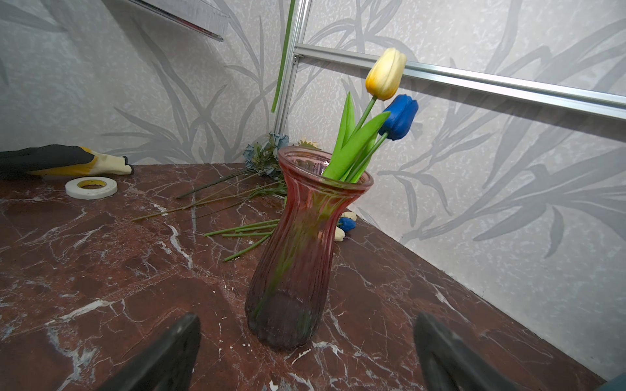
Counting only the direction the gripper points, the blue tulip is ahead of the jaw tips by 17.2 cm.
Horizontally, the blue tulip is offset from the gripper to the right.
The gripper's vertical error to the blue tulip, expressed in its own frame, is 5.6 cm up.
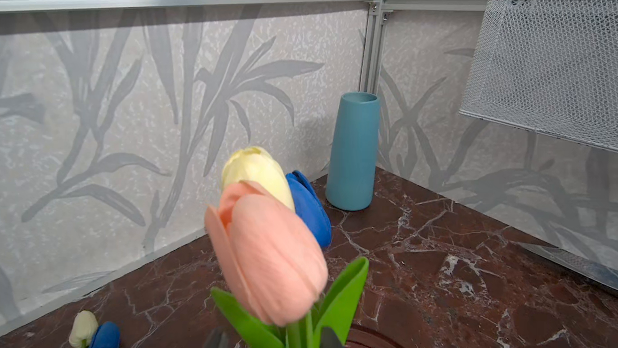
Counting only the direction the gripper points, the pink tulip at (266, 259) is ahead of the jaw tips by 1.2 cm.
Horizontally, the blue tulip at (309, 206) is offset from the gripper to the right.
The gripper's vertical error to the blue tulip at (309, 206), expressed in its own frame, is 0.3 cm up.
